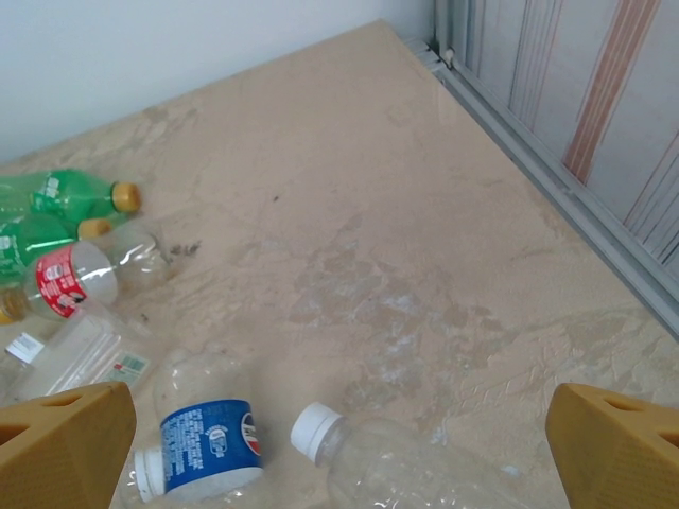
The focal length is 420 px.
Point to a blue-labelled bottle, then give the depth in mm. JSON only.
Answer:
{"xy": [206, 440], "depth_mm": 239}

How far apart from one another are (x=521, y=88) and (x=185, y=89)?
42.6 centimetres

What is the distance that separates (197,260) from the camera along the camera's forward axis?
15.42 inches

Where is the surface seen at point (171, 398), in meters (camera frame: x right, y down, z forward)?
(-0.110, 0.097, 0.276)

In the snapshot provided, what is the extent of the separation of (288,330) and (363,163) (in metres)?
0.186

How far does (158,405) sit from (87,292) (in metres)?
0.126

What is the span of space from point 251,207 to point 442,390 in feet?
0.814

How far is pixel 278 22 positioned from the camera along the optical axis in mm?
538

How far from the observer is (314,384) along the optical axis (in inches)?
11.97

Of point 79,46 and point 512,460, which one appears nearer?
point 512,460

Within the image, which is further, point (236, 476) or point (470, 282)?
point (470, 282)

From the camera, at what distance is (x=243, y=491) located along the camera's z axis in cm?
25.4

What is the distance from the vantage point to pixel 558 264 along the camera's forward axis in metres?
0.319

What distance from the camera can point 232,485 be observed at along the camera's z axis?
240mm

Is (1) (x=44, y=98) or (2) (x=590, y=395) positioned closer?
(2) (x=590, y=395)

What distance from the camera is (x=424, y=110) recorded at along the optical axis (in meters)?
0.448

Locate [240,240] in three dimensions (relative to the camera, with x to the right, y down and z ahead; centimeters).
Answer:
(-9.1, -1.1, 39.5)

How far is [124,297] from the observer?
1.219ft
